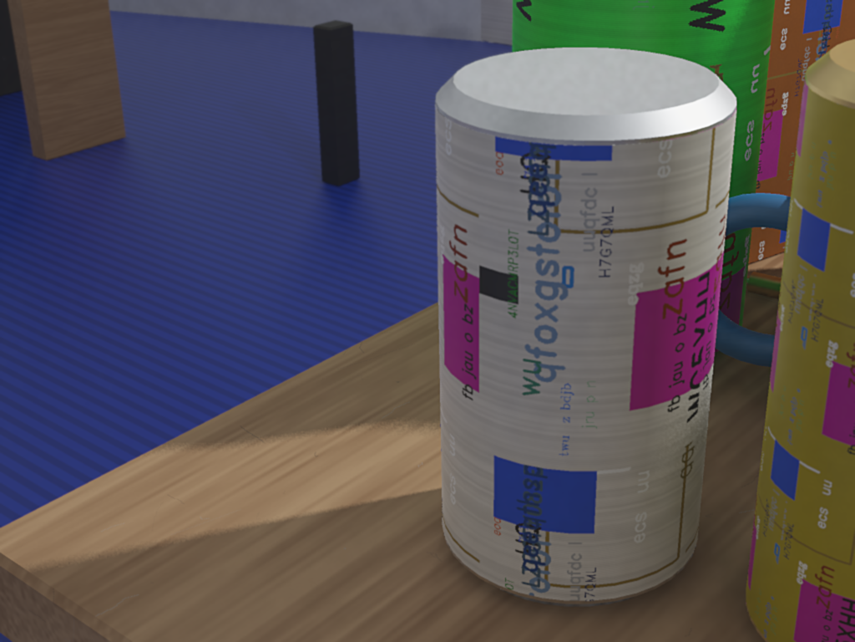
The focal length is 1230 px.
The span of the can located at <578, 315> along its longest direction is five inches.
